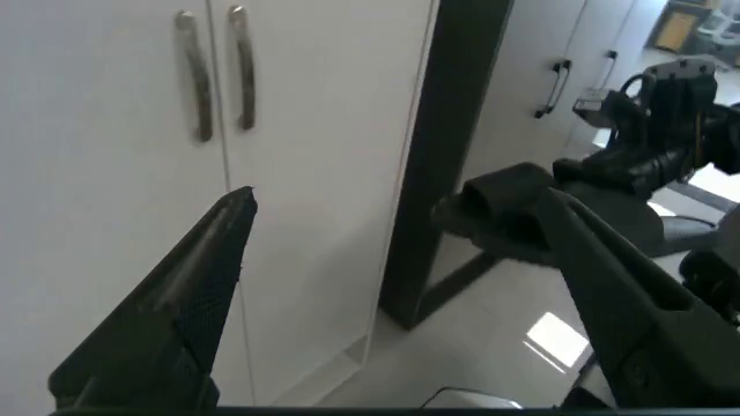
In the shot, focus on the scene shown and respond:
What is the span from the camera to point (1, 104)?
24.6 centimetres
